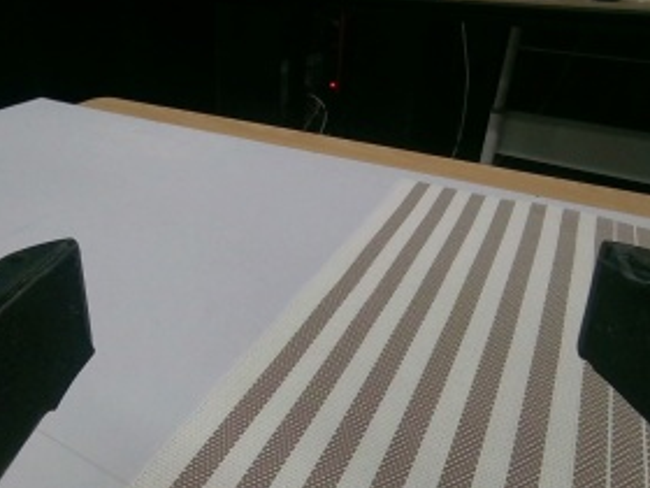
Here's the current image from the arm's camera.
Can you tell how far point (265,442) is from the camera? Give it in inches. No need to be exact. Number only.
8
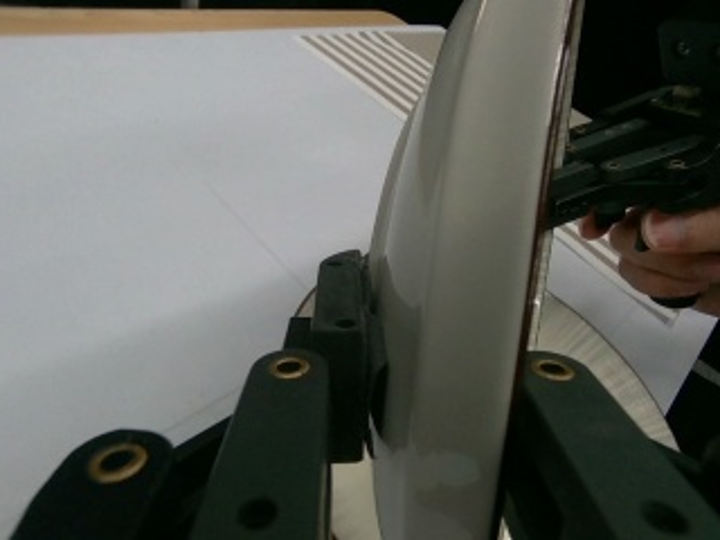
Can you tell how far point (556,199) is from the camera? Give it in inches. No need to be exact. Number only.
8
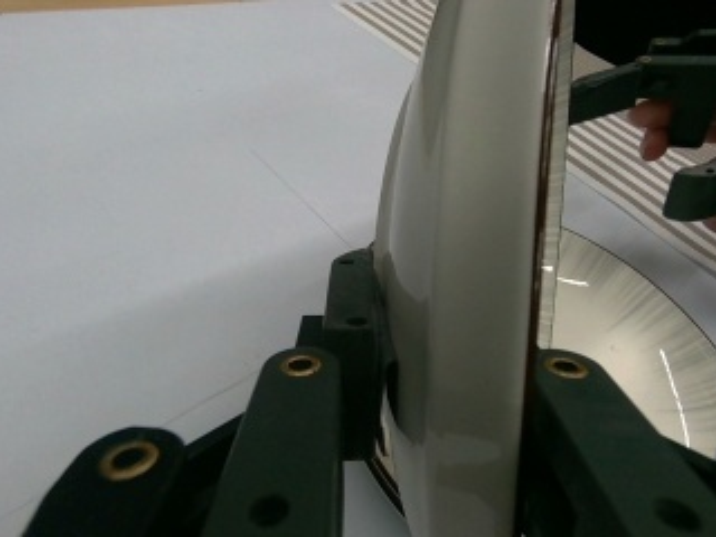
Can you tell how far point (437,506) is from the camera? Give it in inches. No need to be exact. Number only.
3
